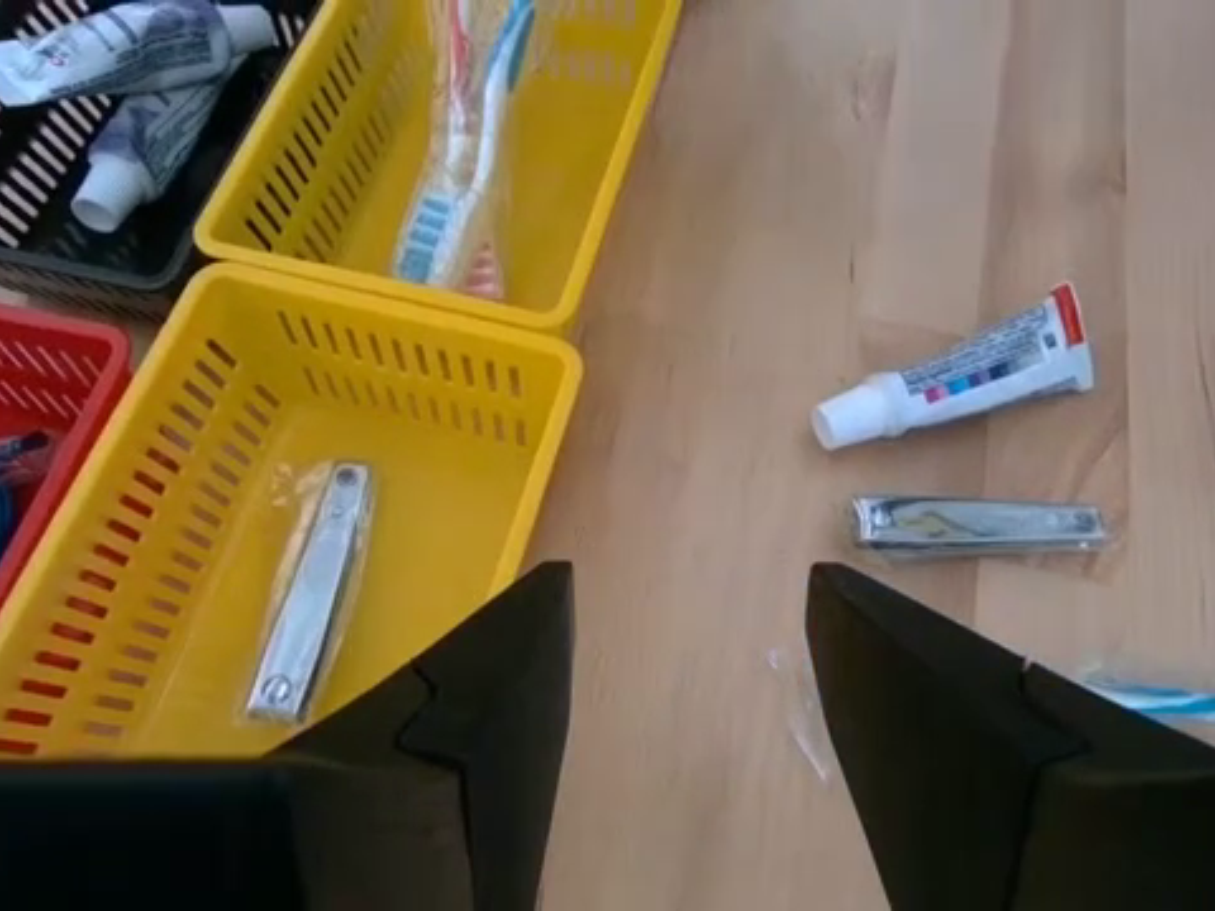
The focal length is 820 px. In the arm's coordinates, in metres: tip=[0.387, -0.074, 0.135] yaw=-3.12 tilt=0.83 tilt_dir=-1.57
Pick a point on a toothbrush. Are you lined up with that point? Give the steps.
Toothbrush: at (439, 239)
Spot straight below the gripper: (648, 754)
Error right in the picture: about -0.065 m
Error up in the picture: about 0.145 m
Picture right, in the arm's axes = (cos(yaw), sin(yaw)) = (cos(-3.12), sin(-3.12)) = (-1.000, -0.022)
Picture up, in the arm's axes = (-sin(yaw), cos(yaw)) = (0.022, -1.000)
Move = error right * picture right + error up * picture up = -0.065 * (-1.000, -0.022) + 0.145 * (0.022, -1.000) = (0.068, -0.144) m
New position = tip + move = (0.387, -0.074) + (0.068, -0.144) = (0.455, -0.218) m
Distance to move = sqrt(0.068^2 + (-0.144)^2) = 0.159 m
Lined up (within 0.02 m)? 0.159 >= 0.02, so no
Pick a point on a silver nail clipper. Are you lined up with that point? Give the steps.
Silver nail clipper: at (330, 555)
Spot straight below the gripper: (648, 754)
Error right in the picture: about -0.095 m
Error up in the picture: about 0.055 m
Picture right, in the arm's axes = (cos(yaw), sin(yaw)) = (cos(-3.12), sin(-3.12)) = (-1.000, -0.022)
Picture up, in the arm's axes = (-sin(yaw), cos(yaw)) = (0.022, -1.000)
Move = error right * picture right + error up * picture up = -0.095 * (-1.000, -0.022) + 0.055 * (0.022, -1.000) = (0.096, -0.053) m
New position = tip + move = (0.387, -0.074) + (0.096, -0.053) = (0.483, -0.127) m
Distance to move = sqrt(0.096^2 + (-0.053)^2) = 0.110 m
Lined up (within 0.02 m)? 0.110 >= 0.02, so no
